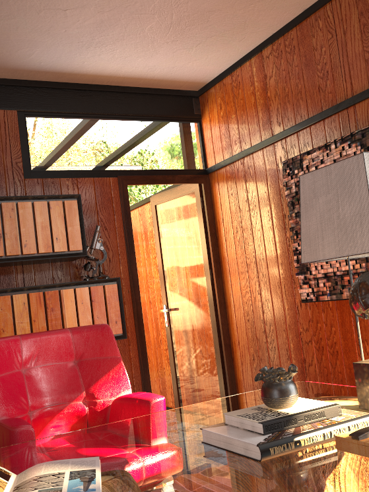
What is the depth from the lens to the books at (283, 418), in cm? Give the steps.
Opposite edges: (231, 426), (338, 404)
True size across the line of sight ≈ 29.3 cm
Size in the image = √((338 - 231)² + (426 - 404)²) = 109 px
Focal length ≈ 590 px
Depth = focal length × true size / size in the image = 590 × 29.3 / 109 = 158.6 cm
